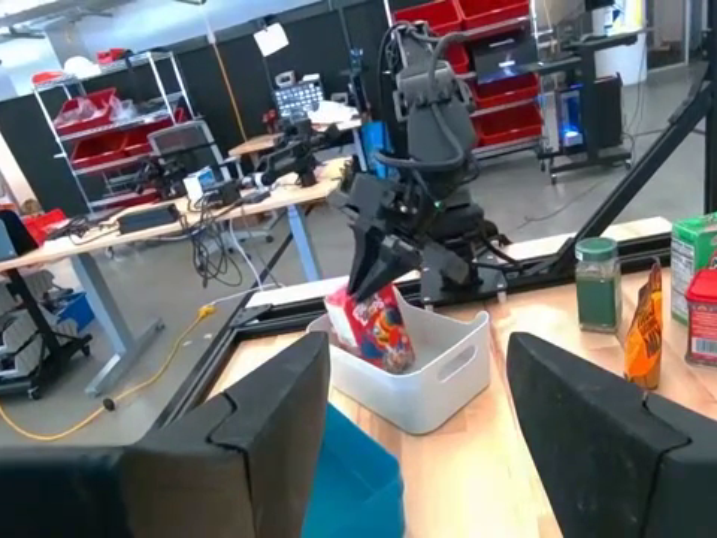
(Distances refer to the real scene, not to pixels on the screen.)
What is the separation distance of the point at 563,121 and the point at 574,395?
4.280 metres

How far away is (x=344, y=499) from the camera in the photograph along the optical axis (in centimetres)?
44.0

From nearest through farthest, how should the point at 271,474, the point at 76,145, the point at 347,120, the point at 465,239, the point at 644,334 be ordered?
the point at 271,474, the point at 644,334, the point at 465,239, the point at 347,120, the point at 76,145

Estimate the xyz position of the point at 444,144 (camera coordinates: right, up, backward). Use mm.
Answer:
(82, 119, -460)

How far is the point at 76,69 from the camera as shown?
4.375 m

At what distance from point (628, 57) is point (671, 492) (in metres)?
4.399

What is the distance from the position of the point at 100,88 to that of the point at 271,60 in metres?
1.573

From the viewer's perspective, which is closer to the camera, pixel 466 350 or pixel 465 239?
pixel 466 350

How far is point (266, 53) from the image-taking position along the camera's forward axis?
421.4 centimetres

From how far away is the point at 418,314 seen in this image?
0.604 m

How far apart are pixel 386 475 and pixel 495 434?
0.128 metres

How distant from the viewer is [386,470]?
1.303ft

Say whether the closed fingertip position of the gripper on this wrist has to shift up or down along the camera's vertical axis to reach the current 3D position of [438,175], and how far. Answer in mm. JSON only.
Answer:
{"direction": "up", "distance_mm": 113}

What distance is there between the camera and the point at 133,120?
4309mm

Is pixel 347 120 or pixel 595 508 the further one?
pixel 347 120

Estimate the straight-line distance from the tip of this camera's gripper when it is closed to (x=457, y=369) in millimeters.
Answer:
392

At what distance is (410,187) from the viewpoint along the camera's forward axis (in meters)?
0.488

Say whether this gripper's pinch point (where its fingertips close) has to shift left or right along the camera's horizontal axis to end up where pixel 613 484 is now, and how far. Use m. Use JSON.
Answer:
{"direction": "right", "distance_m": 0.021}

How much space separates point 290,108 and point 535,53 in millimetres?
2068

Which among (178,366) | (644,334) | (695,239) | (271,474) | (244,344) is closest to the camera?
(271,474)

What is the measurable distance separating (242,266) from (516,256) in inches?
124.67

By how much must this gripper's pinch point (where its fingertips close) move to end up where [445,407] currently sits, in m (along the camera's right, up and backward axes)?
(0.074, -0.120, -0.376)

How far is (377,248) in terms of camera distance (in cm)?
53.2

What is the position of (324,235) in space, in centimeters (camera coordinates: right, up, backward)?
(-26.3, 26.6, -387.5)

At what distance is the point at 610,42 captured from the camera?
3.317 m

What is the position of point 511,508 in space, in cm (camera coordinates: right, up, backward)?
(12.5, -19.5, -38.5)
